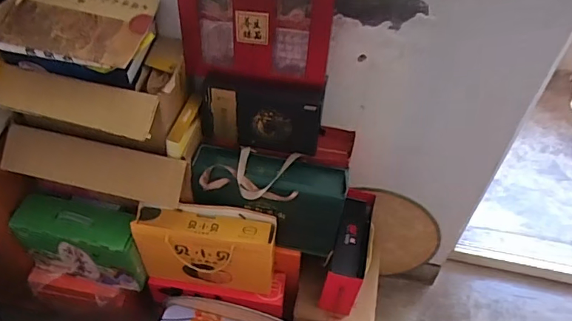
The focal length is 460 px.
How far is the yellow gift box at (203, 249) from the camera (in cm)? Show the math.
Opposite edges: (131, 234), (274, 254)
Actual size ≈ 37.9 cm
Apparent size = sqrt((274 - 131)^2 + (254 - 234)^2) = 144 px
Distance = focal length * actual size / apparent size = 460 * 37.9 / 144 = 121.1 cm
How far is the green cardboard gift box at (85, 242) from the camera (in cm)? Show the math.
Opposite edges: (9, 223), (139, 254)
Actual size ≈ 36.6 cm
Apparent size = sqrt((139 - 9)^2 + (254 - 223)^2) = 134 px
Distance = focal length * actual size / apparent size = 460 * 36.6 / 134 = 125.6 cm
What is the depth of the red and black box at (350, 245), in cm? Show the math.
Opposite edges: (367, 192), (332, 314)
Actual size ≈ 35.7 cm
Apparent size = sqrt((367 - 332)^2 + (314 - 192)^2) = 127 px
Distance = focal length * actual size / apparent size = 460 * 35.7 / 127 = 129.3 cm
